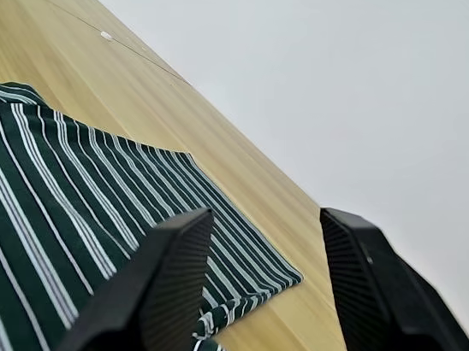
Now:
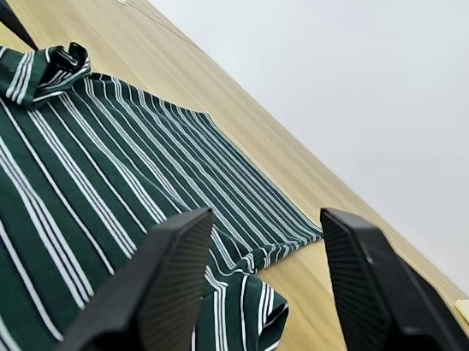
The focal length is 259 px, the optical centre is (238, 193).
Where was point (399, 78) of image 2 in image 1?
[373, 112]
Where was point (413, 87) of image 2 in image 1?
[387, 120]
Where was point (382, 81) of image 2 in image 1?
[357, 114]
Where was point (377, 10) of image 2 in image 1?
[351, 48]
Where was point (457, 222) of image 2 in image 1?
[437, 251]
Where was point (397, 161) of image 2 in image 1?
[376, 191]
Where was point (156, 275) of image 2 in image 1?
on the gripper
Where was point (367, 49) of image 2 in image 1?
[342, 84]
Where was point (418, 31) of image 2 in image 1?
[390, 68]
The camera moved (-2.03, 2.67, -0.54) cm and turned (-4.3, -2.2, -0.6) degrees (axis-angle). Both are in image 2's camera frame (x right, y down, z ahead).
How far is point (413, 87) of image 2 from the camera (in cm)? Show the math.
Match in image 1: (387, 120)
Lens distortion: small
Corrected for the turn = (387, 120) rotated by (4.3, 2.2, 0.6) degrees = (405, 98)
Parallax in y = 98 - 87 = 11 px
Pixels from centre = 98 - 193 = -95 px
Depth = (focal length * move down - pixels from centre * move ahead) / parallax = (259 * 2.67 - (-95) * (-0.54)) / 11 = (691.53 - 51.3) / 11 = 640.23 / 11 = 58.2 cm
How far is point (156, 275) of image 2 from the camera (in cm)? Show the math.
Match in image 1: it moves with the camera, so can't triangulate
Depth ≈ 6.1 cm
